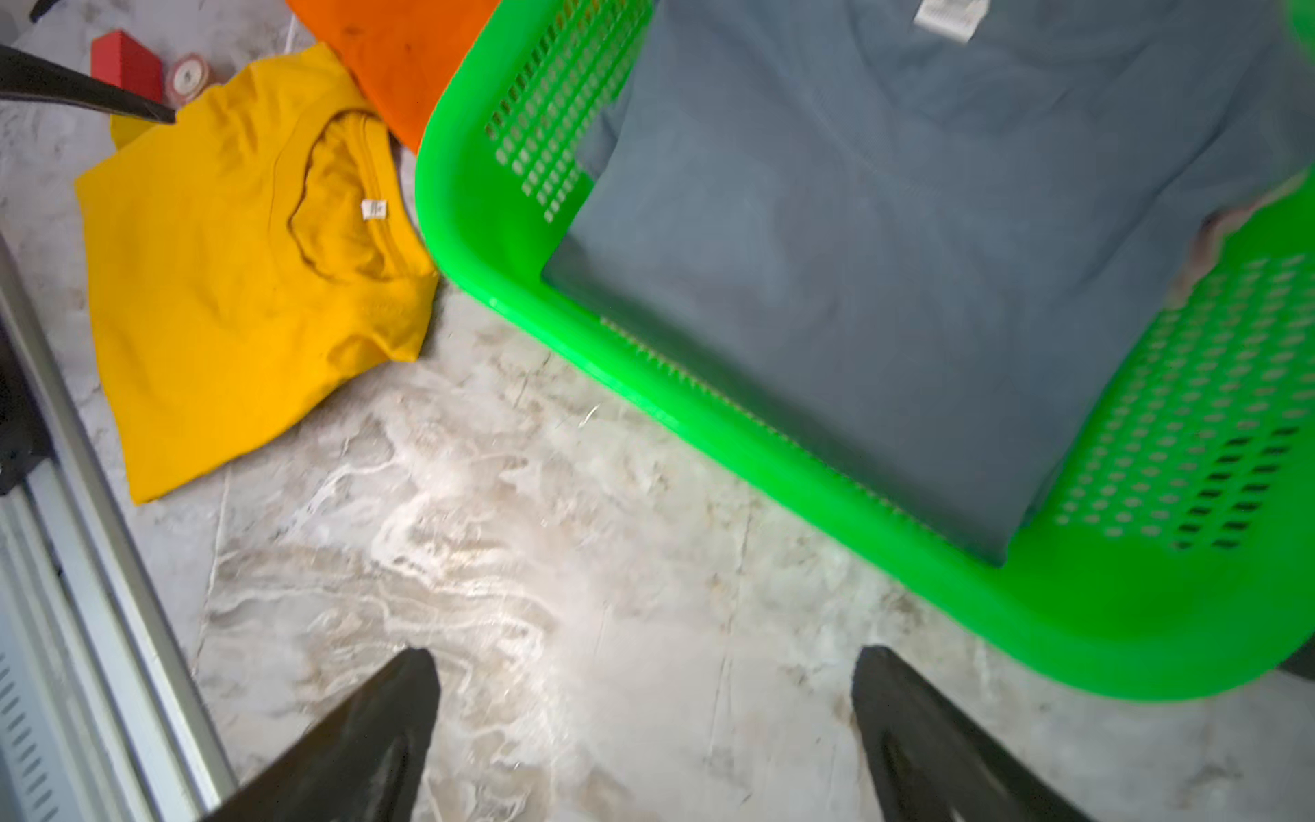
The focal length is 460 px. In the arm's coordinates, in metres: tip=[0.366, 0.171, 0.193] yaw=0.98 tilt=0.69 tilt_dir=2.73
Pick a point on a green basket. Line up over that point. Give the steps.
Green basket: pixel (1153, 592)
Spot straight below the gripper: (693, 571)
Offset right in the image ≈ 0.170 m
Offset up in the image ≈ 0.005 m, ignoring height (the point only appears below the landing spot because of the viewpoint)
Image right, in the arm's axes = (cos(yaw), sin(yaw)) = (cos(0.98), sin(0.98)) = (0.557, 0.830)
Image up, in the arm's axes = (-sin(yaw), cos(yaw)) = (-0.830, 0.557)
Move = offset right × image right + offset up × image up = 0.170 × (0.557, 0.830) + 0.005 × (-0.830, 0.557) = (0.091, 0.144) m
New position = tip + move = (0.366, 0.171) + (0.091, 0.144) = (0.457, 0.315) m
Distance to move = √(0.091² + 0.144²) = 0.170 m
Lined up before the move (within 0.02 m)? 0.170 ≥ 0.02, so no
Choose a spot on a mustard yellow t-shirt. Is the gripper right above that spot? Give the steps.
Mustard yellow t-shirt: pixel (253, 292)
Spot straight below the gripper: (693, 571)
Offset right in the image ≈ -0.300 m
Offset up in the image ≈ 0.167 m
Image right, in the arm's axes = (cos(yaw), sin(yaw)) = (cos(0.98), sin(0.98)) = (0.557, 0.830)
Image up, in the arm's axes = (-sin(yaw), cos(yaw)) = (-0.830, 0.557)
Move = offset right × image right + offset up × image up = -0.300 × (0.557, 0.830) + 0.167 × (-0.830, 0.557) = (-0.306, -0.156) m
New position = tip + move = (0.366, 0.171) + (-0.306, -0.156) = (0.060, 0.015) m
Distance to move = √((-0.306)² + (-0.156)²) = 0.343 m
Lined up (within 0.02 m)? 0.343 ≥ 0.02, so no
